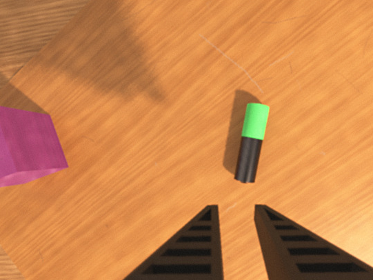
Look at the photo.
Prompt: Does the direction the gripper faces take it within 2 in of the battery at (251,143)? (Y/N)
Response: Y.

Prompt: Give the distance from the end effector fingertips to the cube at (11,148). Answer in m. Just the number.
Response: 0.143

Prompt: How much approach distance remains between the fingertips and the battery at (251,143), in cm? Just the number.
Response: 6.2

